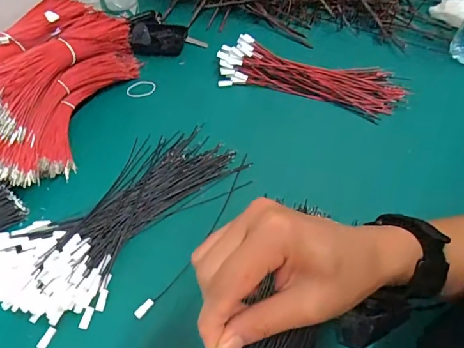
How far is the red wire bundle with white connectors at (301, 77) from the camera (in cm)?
59.4
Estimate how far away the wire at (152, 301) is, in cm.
44.6
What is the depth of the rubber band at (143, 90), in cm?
58.9
